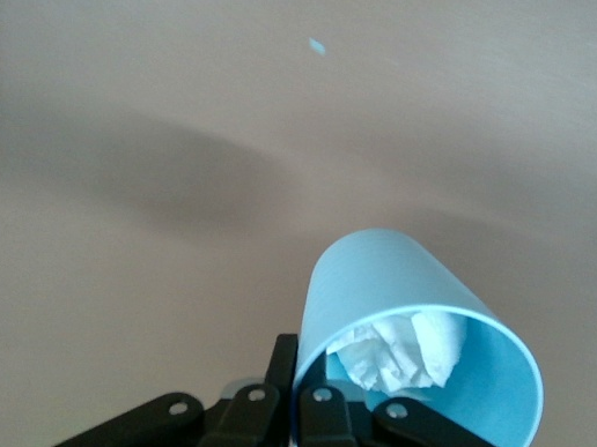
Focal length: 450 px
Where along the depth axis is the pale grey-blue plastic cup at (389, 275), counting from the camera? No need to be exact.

14 centimetres

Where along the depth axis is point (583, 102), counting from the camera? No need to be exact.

29 centimetres

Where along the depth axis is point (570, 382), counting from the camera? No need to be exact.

39 centimetres

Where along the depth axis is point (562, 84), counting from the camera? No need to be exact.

29 centimetres

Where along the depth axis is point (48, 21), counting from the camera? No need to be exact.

27 centimetres

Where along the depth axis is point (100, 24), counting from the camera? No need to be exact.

27 centimetres

